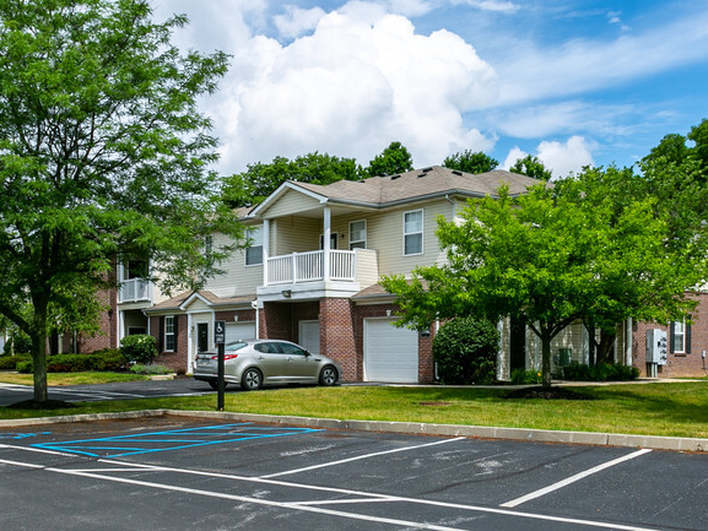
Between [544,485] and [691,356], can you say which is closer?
[544,485]

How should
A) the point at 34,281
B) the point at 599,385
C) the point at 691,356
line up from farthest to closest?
the point at 691,356 → the point at 599,385 → the point at 34,281

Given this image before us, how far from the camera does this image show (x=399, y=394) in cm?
2053

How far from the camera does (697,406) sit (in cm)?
1756

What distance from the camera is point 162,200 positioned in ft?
58.1

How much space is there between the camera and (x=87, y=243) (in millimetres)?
15356

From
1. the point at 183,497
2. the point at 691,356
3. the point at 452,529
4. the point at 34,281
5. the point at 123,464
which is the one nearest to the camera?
the point at 452,529

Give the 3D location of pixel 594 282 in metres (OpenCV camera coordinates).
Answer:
(5.42, 0.39, 18.02)

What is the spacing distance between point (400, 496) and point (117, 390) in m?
18.0

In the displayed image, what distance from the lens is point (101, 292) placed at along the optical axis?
4020 cm

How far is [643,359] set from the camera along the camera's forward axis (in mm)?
30717

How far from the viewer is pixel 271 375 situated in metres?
23.4

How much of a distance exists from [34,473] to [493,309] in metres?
11.8

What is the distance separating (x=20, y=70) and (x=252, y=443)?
8.84 metres

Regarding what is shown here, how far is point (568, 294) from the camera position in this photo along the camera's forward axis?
1813 cm

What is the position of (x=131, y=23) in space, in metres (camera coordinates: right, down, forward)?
(-4.84, -5.27, 17.56)

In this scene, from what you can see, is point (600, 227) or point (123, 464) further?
point (600, 227)

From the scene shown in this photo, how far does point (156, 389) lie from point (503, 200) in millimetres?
12316

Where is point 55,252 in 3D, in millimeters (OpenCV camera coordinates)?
(-6449, -292, 17445)

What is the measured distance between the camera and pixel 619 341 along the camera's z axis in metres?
30.5

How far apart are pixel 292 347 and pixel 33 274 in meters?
9.02

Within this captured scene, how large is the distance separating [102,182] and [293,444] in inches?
322
